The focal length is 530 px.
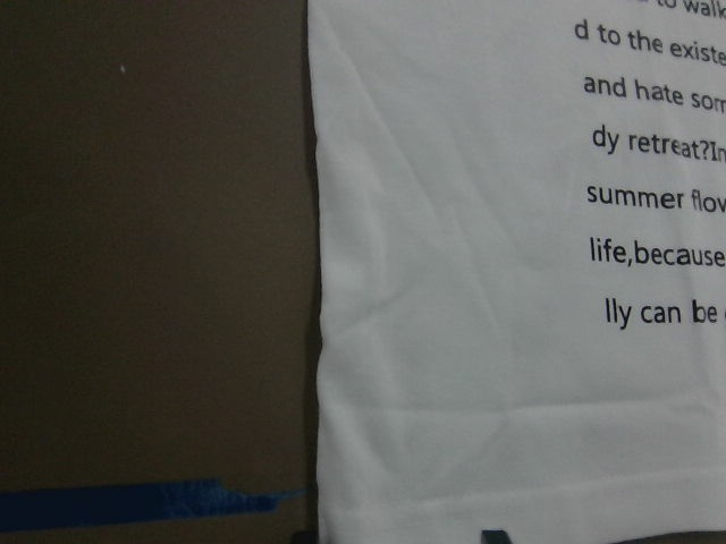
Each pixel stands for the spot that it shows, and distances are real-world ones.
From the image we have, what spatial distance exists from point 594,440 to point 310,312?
4.26 inches

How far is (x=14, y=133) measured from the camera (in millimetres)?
146

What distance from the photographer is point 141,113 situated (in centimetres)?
15.7

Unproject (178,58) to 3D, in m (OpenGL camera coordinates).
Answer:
(-0.057, 0.067, -0.162)

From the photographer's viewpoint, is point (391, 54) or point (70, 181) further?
point (391, 54)

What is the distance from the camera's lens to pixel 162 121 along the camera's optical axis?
0.158m

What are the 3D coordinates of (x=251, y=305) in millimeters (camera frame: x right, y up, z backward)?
(-34, -9, -158)

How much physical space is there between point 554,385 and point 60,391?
15.2cm

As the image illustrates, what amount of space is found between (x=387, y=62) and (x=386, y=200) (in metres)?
0.049

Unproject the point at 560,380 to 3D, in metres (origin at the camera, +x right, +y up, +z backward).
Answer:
(0.068, -0.036, -0.182)

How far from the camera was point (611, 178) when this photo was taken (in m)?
0.202

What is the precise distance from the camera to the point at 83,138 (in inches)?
5.96

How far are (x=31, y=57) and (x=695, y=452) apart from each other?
0.256 metres

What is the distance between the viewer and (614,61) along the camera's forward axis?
0.693 ft

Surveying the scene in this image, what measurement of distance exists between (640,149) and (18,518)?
0.239 m

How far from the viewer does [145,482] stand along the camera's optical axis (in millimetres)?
143

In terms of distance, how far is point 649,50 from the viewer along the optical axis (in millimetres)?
217

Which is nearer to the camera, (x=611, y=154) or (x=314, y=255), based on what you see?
(x=314, y=255)

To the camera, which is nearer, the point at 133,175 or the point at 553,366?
the point at 133,175

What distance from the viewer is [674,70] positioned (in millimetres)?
219

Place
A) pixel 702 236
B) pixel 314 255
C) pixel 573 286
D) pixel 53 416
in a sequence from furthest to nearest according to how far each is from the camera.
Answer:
1. pixel 702 236
2. pixel 573 286
3. pixel 314 255
4. pixel 53 416

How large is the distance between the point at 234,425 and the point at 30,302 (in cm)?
6.5

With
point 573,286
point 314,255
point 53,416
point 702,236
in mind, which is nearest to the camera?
point 53,416
